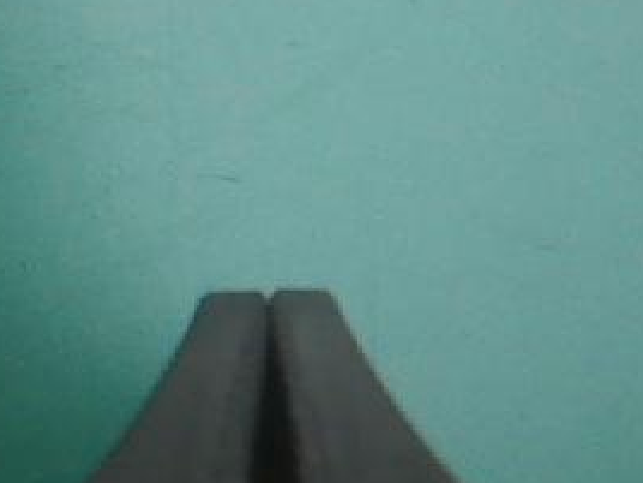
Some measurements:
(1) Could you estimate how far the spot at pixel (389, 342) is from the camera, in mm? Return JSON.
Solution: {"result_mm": 244}
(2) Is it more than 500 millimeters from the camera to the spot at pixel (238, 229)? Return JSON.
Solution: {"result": false}
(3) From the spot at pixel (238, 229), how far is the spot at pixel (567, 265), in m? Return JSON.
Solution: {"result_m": 0.069}
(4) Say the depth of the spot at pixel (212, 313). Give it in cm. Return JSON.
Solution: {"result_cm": 11.1}
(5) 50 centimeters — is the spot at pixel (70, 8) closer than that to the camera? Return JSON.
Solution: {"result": true}
